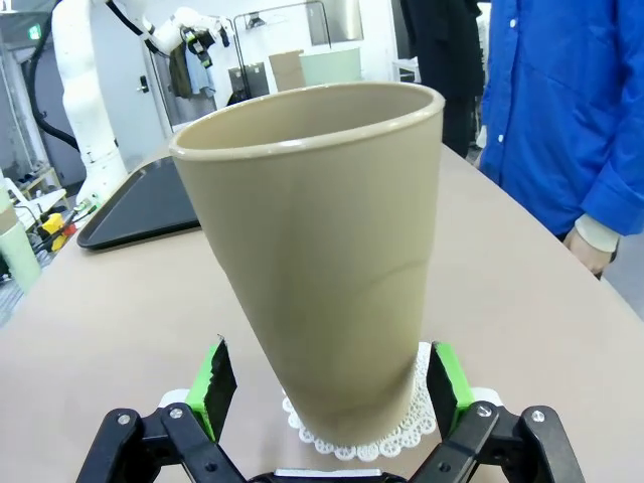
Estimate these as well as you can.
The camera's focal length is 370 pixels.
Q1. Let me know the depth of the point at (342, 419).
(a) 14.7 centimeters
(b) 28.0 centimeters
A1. (a) 14.7 centimeters

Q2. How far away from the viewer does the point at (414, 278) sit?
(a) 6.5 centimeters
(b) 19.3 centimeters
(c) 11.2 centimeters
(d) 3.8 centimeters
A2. (c) 11.2 centimeters

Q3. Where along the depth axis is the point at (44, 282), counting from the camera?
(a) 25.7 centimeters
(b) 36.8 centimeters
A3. (b) 36.8 centimeters

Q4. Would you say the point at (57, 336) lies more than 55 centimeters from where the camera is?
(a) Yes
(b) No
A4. (b) No

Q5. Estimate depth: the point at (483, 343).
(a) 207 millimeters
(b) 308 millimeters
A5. (a) 207 millimeters

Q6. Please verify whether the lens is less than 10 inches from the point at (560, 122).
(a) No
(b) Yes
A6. (a) No

